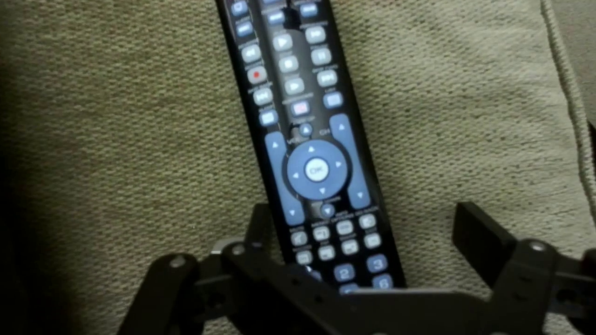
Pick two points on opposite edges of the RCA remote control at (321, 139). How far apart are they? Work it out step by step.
Real size ≈ 4.2 cm
Opposite edges: (257, 157), (363, 129)
Size in the image = sqrt((363 - 257)^2 + (157 - 129)^2) = 110 px
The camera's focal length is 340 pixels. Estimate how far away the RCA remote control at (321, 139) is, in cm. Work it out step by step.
Depth = focal length * real size / size in the image = 340 * 4.2 / 110 = 13.0 cm
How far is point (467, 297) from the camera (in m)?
0.09
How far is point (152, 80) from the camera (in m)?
0.15
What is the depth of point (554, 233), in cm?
15.5
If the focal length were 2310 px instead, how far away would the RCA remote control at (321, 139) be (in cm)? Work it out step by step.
Depth = focal length * real size / size in the image = 2310 * 4.2 / 110 = 88.2 cm
